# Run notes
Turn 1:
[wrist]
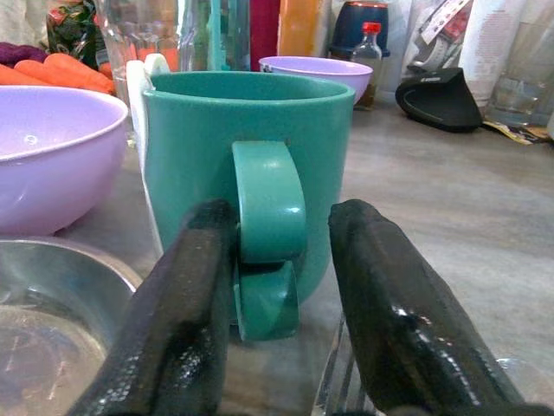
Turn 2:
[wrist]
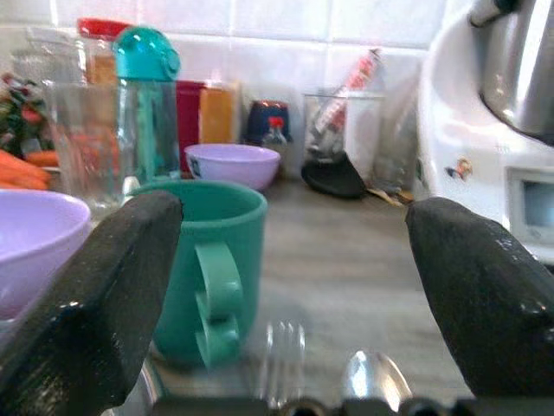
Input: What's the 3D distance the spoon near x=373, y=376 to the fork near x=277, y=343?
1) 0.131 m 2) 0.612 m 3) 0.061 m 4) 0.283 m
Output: 3
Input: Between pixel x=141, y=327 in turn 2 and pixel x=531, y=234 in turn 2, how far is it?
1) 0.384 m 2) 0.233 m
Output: 1
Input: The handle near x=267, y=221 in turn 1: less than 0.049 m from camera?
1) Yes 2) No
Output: 2
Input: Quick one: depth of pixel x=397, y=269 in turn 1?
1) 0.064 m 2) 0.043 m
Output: 1
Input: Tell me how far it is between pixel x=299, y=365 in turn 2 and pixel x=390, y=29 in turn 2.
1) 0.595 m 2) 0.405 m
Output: 1
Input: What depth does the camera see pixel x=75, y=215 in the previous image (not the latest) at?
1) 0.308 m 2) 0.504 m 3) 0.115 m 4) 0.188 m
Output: 4
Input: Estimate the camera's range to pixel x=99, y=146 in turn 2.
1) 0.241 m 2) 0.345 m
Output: 2
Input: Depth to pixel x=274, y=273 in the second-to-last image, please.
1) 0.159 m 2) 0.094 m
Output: 2
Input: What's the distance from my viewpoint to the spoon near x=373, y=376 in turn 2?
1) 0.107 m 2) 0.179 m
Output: 2
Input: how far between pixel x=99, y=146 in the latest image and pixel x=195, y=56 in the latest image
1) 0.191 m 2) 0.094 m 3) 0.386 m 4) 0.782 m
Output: 3
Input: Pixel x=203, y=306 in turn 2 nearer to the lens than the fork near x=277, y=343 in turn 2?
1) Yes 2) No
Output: 1
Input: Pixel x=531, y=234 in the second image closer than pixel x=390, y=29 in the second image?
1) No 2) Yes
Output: 2
